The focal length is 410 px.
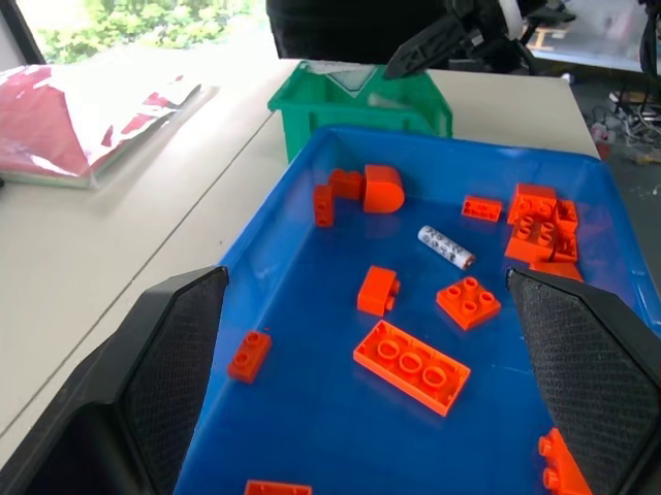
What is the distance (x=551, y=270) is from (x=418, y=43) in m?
0.197

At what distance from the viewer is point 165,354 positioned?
0.067 metres

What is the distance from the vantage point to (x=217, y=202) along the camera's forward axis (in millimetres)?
373

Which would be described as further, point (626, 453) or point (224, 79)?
point (224, 79)

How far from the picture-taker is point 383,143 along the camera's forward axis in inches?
13.43

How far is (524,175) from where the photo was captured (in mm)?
326

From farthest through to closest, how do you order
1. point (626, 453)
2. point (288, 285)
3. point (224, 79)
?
1. point (224, 79)
2. point (288, 285)
3. point (626, 453)

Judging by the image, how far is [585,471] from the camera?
7.0cm

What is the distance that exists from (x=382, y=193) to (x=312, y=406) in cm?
17.8

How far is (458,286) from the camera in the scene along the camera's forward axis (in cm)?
27.2

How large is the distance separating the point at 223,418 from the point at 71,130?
392 millimetres

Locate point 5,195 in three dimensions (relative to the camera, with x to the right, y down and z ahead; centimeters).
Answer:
(-32.1, -5.7, 39.7)

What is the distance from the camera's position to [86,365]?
0.062 metres

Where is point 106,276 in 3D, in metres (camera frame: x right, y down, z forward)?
(-0.170, 0.019, 0.308)

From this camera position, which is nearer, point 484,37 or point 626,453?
point 626,453

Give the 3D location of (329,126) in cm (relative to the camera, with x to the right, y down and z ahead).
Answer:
(-0.1, -10.8, 34.8)

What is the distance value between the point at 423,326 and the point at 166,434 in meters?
0.209

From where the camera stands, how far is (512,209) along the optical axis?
324mm

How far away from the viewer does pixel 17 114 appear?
466mm

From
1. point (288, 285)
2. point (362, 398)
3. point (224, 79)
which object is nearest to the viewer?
point (362, 398)

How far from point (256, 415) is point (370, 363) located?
0.222 feet

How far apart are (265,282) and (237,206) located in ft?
0.404

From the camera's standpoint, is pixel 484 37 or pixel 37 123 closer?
pixel 484 37
